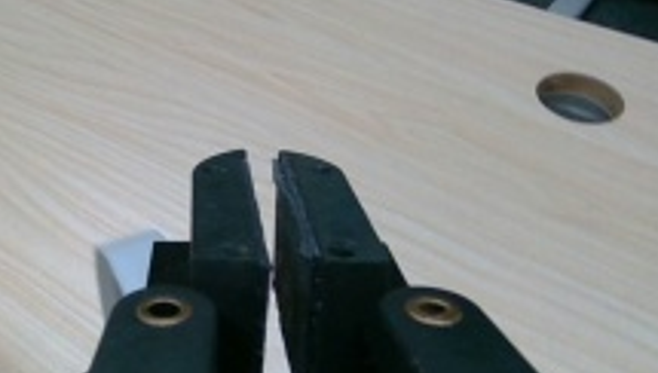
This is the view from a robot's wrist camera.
Please identify which of the surface at [163, 62] and the surface at [234, 298] is nearest the camera.
Answer:
the surface at [234, 298]
Is it the surface at [408, 68] or the surface at [445, 215] that's farther from the camera?
Answer:
the surface at [408, 68]
ok so the surface at [359, 325] and the surface at [78, 56], which one is further away from the camera in this shot
Answer:
the surface at [78, 56]
Check whether the distance from the camera to the surface at [4, 301] is below 630mm.
Answer:
yes
Judging from the image, how far is the surface at [359, 325] from the surface at [445, 215], in millimetres?
Answer:
290mm
